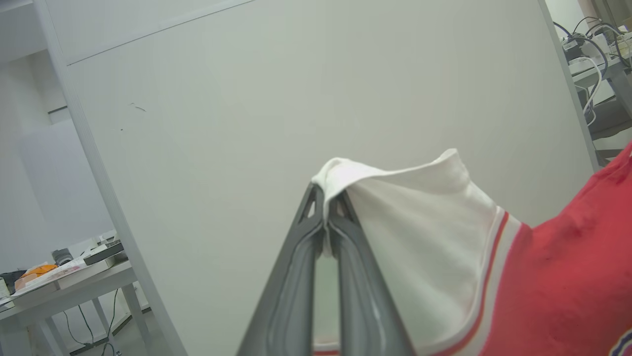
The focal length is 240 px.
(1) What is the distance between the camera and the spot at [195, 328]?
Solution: 52.5 centimeters
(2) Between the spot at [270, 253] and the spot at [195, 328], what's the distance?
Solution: 23.9 centimeters
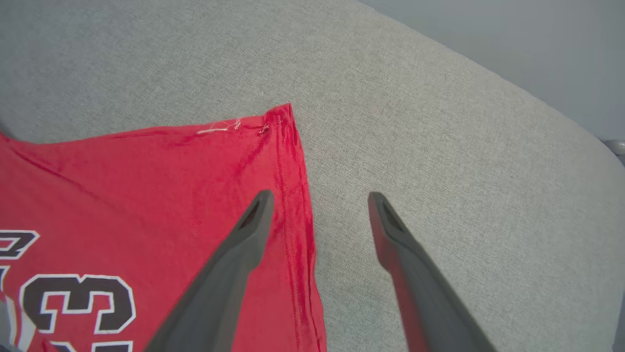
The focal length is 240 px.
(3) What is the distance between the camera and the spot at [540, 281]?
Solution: 22.5 centimeters
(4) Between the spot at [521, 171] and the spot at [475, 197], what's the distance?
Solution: 6.8 centimeters
